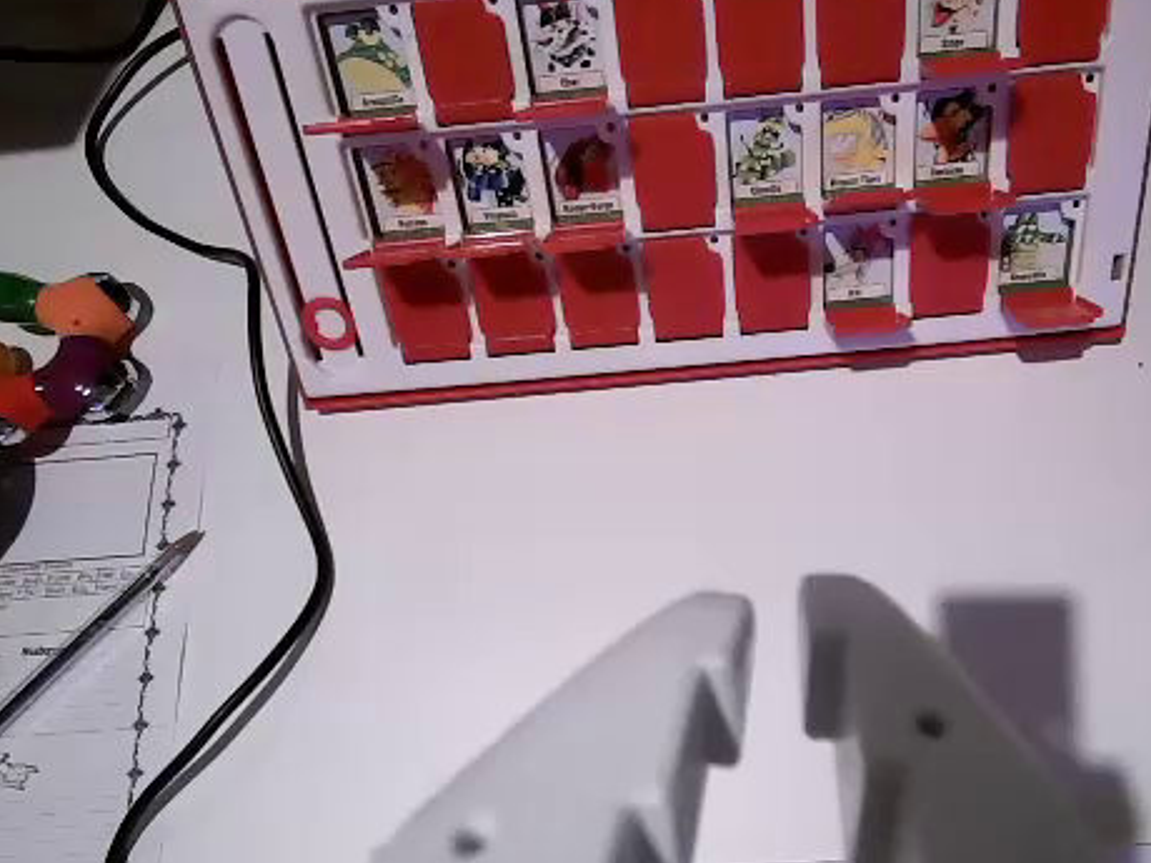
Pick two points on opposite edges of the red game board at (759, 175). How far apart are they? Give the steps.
Actual size ≈ 30.4 cm
Endpoints: (231, 175), (1144, 175)
Apparent size = 1144 − 231 = 913 px
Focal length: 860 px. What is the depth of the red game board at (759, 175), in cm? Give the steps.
Distance from the camera = focal length × actual size / apparent size = 860 × 30.4 / 913 = 28.6 cm
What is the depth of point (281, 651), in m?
0.30
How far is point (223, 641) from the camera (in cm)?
31.1
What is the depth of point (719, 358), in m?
0.32
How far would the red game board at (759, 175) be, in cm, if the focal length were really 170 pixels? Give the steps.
Distance from the camera = focal length × actual size / apparent size = 170 × 30.4 / 913 = 5.7 cm
